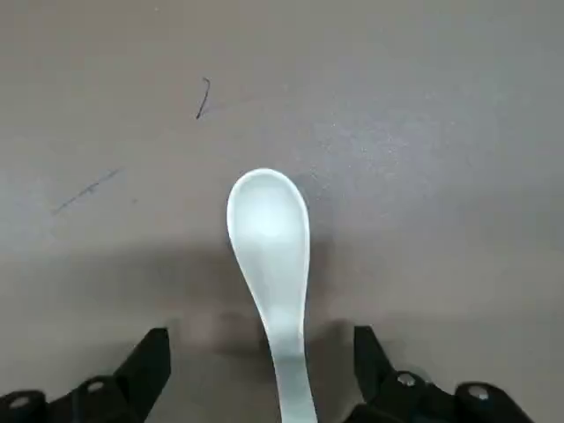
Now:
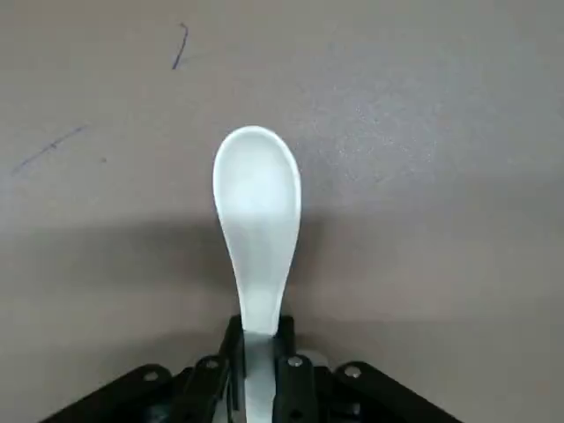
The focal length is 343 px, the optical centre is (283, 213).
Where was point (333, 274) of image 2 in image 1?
[344, 294]
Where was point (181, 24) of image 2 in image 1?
[204, 78]
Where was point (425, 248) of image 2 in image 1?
[426, 267]
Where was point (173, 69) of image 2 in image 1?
[195, 117]
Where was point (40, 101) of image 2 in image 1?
[80, 150]
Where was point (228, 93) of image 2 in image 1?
[245, 137]
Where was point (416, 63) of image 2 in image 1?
[408, 105]
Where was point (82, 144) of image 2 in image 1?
[116, 185]
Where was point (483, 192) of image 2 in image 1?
[475, 215]
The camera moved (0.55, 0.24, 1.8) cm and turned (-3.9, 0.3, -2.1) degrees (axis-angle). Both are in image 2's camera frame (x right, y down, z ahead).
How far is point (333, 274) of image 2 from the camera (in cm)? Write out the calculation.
In image 1: (344, 294)
Lens distortion: small
Corrected for the turn = (344, 294) rotated by (3.9, -0.3, 2.1) degrees = (339, 272)
Parallax in x = 339 - 333 = 6 px, too small to triangulate
Depth ≈ 15.2 cm
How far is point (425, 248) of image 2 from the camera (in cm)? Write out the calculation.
In image 1: (426, 267)
Lens distortion: small
Corrected for the turn = (426, 267) rotated by (3.9, -0.3, 2.1) degrees = (421, 248)
Parallax in x = 421 - 425 = -4 px, too small to triangulate
Depth ≈ 15.0 cm
